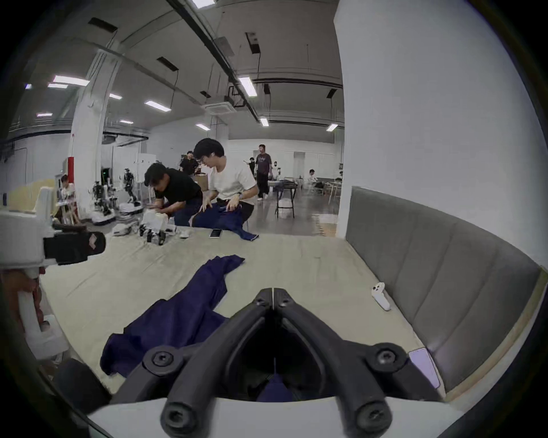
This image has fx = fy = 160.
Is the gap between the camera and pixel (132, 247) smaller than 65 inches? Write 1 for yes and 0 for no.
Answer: 1
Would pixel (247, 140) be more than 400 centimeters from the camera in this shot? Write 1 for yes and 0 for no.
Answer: 1
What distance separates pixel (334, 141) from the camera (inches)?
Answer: 307.3 inches.
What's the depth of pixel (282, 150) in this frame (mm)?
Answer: 7993 millimeters.
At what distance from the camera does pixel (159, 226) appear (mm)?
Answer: 861 millimeters.
